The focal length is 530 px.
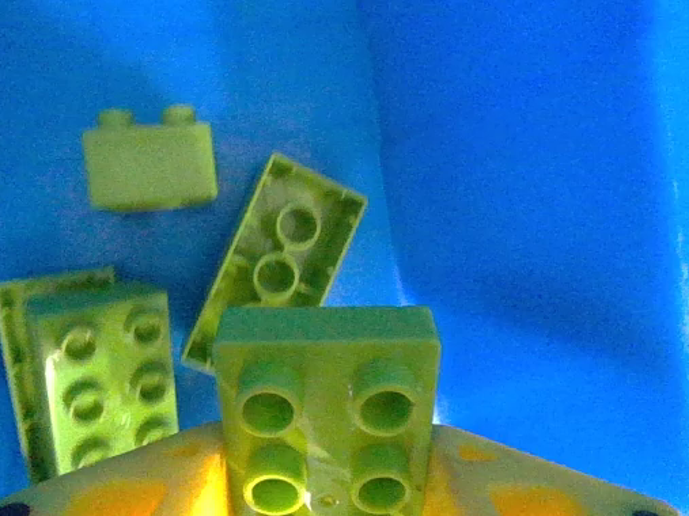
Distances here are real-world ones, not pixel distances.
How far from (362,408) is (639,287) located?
0.052 m

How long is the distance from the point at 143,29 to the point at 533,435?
15.4 centimetres

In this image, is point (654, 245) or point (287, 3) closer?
point (654, 245)

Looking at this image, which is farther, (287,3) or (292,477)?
(287,3)

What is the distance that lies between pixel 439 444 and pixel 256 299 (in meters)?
0.085

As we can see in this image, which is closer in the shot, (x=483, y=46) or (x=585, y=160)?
(x=585, y=160)

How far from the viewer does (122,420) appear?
0.132m

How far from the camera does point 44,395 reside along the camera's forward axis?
12.5cm

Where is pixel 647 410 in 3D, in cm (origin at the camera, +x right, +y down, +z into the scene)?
(5.2, 2.6, 9.3)

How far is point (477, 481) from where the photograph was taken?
0.070 metres

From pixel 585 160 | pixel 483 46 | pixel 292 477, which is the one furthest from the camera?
pixel 483 46

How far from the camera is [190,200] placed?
13.5 cm

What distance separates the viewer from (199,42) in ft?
0.518

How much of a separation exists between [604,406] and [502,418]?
43mm

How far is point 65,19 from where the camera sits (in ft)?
0.480

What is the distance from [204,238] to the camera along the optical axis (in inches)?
6.50

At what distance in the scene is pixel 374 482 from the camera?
8.1 centimetres

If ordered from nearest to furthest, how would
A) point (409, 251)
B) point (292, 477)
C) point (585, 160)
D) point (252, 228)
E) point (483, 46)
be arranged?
point (292, 477)
point (585, 160)
point (483, 46)
point (252, 228)
point (409, 251)

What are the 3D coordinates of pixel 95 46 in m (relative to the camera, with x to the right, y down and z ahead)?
(-0.072, -0.061, 0.150)

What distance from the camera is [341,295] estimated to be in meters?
0.179

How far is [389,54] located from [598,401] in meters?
0.114

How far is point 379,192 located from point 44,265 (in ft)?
0.353

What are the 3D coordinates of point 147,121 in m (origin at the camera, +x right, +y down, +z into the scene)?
(-0.060, -0.041, 0.157)
